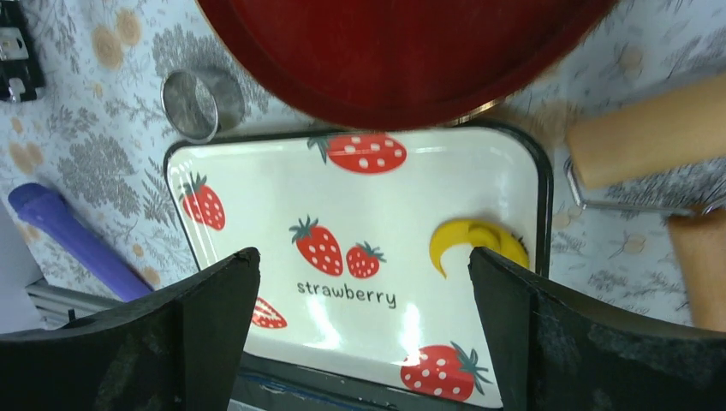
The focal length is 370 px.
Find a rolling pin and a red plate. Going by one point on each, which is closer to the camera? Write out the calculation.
Rolling pin: pixel (663, 134), depth: about 18.2 cm
Red plate: pixel (384, 64), depth: about 25.4 cm
Comparison: 18.2 < 25.4
Closer: rolling pin
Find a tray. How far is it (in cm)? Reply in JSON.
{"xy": [361, 306], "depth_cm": 35.9}
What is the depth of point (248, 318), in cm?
13.6
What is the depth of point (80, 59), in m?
0.377
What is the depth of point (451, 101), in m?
0.244
